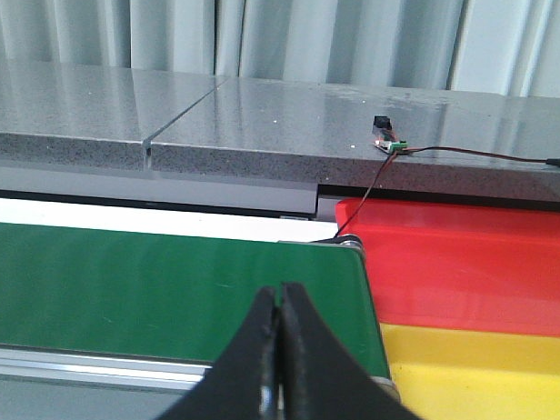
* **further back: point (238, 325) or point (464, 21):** point (464, 21)
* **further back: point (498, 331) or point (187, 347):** point (498, 331)
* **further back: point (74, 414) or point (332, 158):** point (332, 158)
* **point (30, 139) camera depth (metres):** 0.570
